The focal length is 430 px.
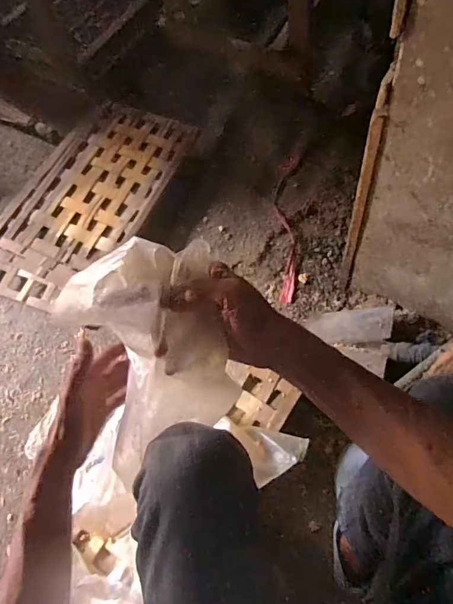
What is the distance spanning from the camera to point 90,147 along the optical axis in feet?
4.072

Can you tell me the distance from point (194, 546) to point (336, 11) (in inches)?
49.95

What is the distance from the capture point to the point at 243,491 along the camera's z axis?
41.4 cm

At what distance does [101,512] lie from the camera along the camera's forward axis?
0.855 metres

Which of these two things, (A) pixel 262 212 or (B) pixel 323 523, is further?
(A) pixel 262 212

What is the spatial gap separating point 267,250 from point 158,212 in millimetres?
315

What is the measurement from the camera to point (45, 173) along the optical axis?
4.080ft

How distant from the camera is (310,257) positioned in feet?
3.673

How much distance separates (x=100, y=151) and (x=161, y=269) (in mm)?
999

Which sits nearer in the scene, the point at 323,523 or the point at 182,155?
the point at 323,523

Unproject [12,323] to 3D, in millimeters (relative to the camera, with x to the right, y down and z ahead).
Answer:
(-553, 57, 1111)

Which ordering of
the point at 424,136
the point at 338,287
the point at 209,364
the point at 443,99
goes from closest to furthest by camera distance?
1. the point at 209,364
2. the point at 443,99
3. the point at 424,136
4. the point at 338,287

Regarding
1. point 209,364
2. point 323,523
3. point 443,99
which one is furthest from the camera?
point 323,523

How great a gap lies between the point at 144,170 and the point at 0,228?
1.402 feet

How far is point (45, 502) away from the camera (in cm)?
43.5

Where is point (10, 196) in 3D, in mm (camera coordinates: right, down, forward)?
(-626, -305, 1257)

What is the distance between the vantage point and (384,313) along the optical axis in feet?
2.998

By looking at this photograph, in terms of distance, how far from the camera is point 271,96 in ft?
4.129

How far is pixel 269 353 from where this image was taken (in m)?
0.407

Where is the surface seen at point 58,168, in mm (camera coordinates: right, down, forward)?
(-478, -378, 1229)

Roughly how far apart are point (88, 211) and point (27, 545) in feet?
2.967

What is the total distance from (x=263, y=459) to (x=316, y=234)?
0.615 m

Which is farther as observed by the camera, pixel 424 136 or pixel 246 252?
pixel 246 252
